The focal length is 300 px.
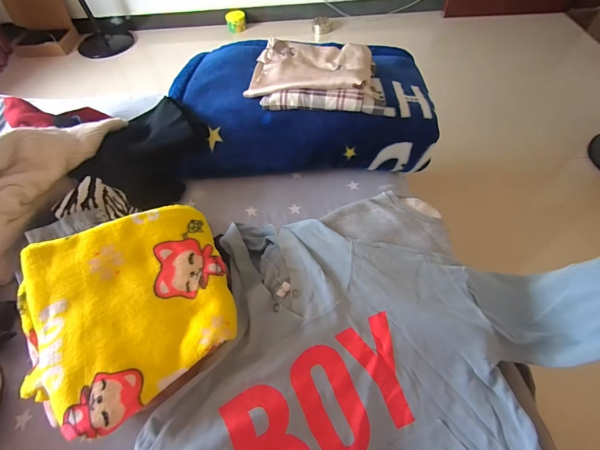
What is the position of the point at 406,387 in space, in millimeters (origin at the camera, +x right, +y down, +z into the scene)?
(167, 255, 475)

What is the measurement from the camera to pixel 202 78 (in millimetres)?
793

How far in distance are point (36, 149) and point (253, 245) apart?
0.470 meters

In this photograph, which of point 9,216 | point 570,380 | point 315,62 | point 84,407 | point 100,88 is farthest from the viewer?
point 100,88

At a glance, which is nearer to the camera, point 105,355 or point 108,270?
point 105,355

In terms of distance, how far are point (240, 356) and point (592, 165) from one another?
5.842ft

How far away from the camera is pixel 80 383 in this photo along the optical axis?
401 mm

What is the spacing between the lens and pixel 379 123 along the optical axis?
27.45 inches

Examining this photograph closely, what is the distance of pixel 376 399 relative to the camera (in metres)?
0.468

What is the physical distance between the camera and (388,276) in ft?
1.712

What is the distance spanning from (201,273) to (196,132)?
1.232ft

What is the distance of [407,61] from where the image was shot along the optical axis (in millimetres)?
889

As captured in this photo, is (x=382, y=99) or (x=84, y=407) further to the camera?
(x=382, y=99)

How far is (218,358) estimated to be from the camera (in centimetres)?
48.4

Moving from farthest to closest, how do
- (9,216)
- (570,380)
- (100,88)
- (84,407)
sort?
(100,88) → (570,380) → (9,216) → (84,407)

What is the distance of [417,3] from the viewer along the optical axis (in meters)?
2.286

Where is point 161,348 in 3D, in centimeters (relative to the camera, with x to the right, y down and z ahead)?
(-19.8, 17.7, 43.1)

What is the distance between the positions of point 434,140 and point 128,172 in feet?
2.402

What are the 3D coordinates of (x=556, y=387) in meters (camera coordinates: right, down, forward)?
(1.172, 0.744, 1.380)

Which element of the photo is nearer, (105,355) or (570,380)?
(105,355)

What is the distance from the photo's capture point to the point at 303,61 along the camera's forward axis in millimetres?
785

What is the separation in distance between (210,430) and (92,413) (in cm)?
15.0

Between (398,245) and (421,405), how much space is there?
262 millimetres
